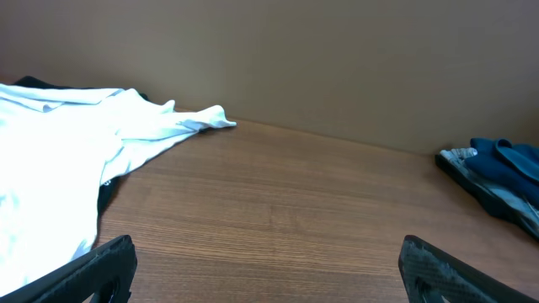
Is the T-shirt at (50,160) still farther away than 20 inches along the line the tool tip is pointing?
[1] No [2] Yes
[1] No
what sideways move puts the gripper in line with the T-shirt at (50,160)?
[1] 10.7 inches to the right [2] 10.7 inches to the left
[2] 10.7 inches to the left
